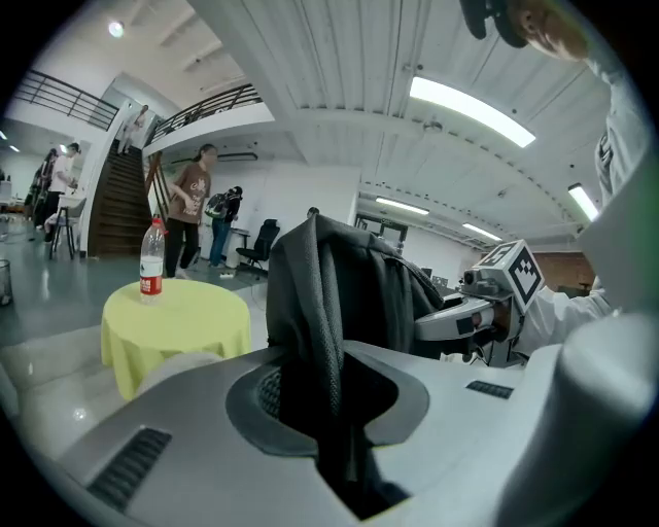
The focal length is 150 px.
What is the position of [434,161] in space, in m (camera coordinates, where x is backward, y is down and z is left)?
(-1.881, -1.598, -1.672)

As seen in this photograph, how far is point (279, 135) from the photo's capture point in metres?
2.198

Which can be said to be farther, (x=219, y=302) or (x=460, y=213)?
(x=460, y=213)

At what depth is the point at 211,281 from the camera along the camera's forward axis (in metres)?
1.896

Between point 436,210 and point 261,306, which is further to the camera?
point 436,210

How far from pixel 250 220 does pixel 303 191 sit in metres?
1.304

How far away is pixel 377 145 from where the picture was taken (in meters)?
2.015

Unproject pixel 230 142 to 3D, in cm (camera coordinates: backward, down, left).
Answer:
(-247.2, -256.0, 205.2)

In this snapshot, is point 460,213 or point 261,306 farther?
point 460,213

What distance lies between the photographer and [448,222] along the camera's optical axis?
12.209ft

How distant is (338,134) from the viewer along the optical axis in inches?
77.83

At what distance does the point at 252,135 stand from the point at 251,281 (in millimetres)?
2693

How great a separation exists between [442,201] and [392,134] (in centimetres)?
220.3

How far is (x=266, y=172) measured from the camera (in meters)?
3.010

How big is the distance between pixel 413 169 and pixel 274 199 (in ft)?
8.990

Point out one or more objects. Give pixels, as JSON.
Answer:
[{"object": "staircase", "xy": [112, 205]}]

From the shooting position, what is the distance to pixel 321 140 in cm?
220.7

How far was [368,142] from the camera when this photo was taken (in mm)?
2008
